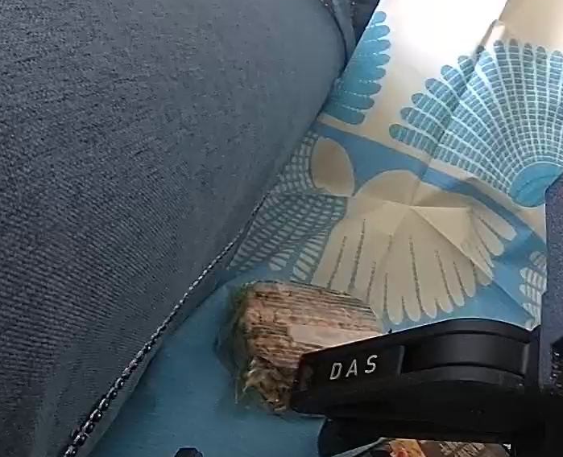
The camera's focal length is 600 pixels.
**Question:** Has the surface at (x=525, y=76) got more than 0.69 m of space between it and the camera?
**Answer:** no

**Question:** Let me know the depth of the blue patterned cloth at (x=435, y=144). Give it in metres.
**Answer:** About 0.422 m from the camera.

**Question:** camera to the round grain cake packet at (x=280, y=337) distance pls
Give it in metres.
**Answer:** Roughly 0.273 m from the viewpoint.

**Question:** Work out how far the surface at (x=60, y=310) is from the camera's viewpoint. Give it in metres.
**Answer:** That's 0.107 m.

